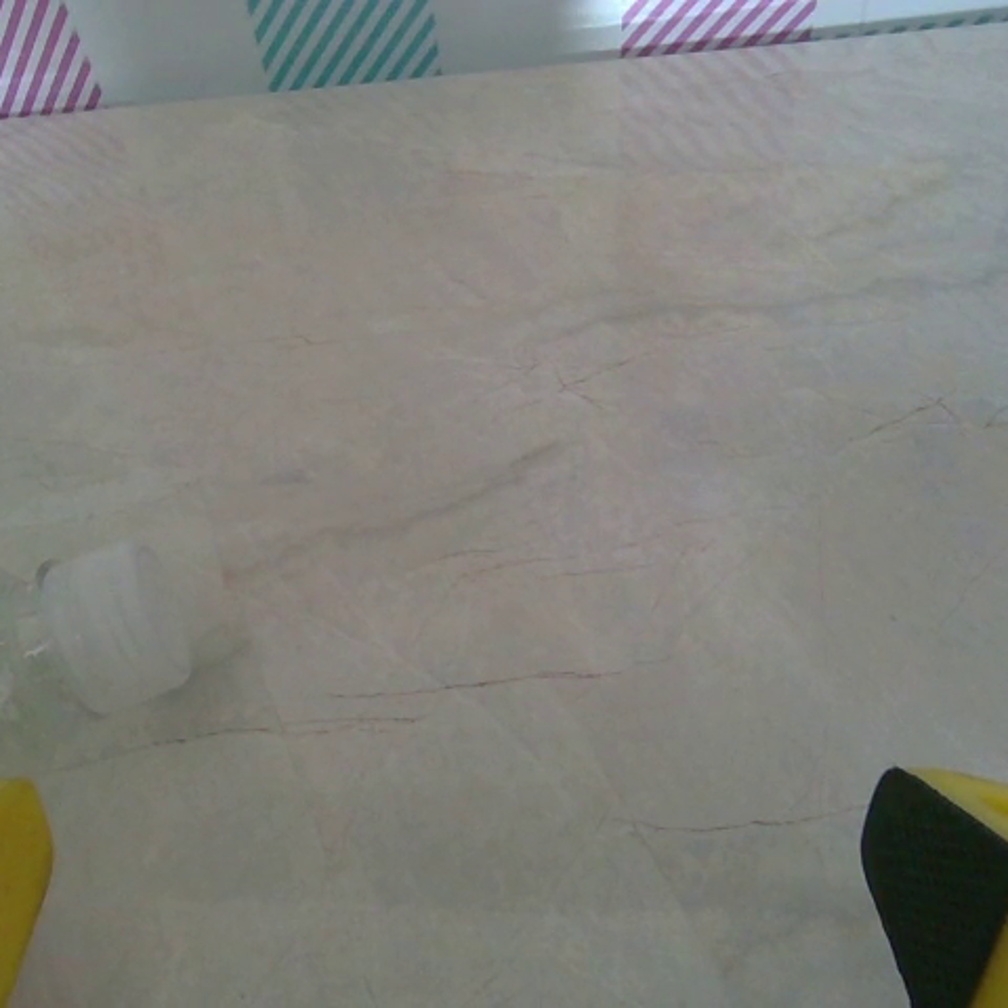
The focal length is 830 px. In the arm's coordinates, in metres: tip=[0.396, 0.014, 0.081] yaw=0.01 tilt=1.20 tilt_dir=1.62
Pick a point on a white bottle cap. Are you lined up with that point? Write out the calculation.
White bottle cap: at (110, 610)
Spot straight below the gripper: (499, 970)
Error right in the image ≈ -0.067 m
Error up in the image ≈ 0.053 m
Image right, in the arm's axes = (cos(yaw), sin(yaw)) = (cos(0.01), sin(0.01)) = (1.000, 0.010)
Image up, in the arm's axes = (-sin(yaw), cos(yaw)) = (-0.010, 1.000)
Move = error right × image right + error up × image up = -0.067 × (1.000, 0.010) + 0.053 × (-0.010, 1.000) = (-0.068, 0.052) m
New position = tip + move = (0.396, 0.014) + (-0.068, 0.052) = (0.328, 0.066) m
Distance to move = √((-0.068)² + 0.052²) = 0.086 m
Lined up (within 0.02 m)? 0.086 ≥ 0.02, so no
